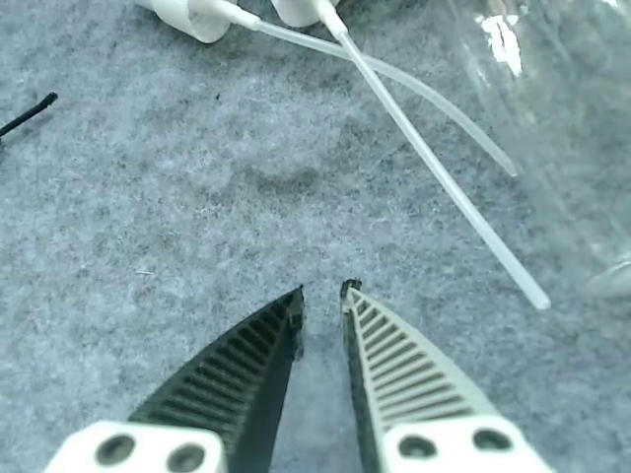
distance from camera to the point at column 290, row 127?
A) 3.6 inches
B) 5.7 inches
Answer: B)
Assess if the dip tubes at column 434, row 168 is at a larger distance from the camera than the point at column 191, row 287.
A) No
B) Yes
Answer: A)
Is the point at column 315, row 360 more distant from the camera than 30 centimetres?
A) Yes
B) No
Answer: B)
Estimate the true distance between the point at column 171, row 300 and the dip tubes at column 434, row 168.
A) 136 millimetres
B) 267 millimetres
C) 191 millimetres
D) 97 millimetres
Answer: D)
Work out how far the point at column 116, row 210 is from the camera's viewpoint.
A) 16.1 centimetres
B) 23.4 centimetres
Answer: A)
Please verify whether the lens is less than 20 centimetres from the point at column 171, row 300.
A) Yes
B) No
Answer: A)
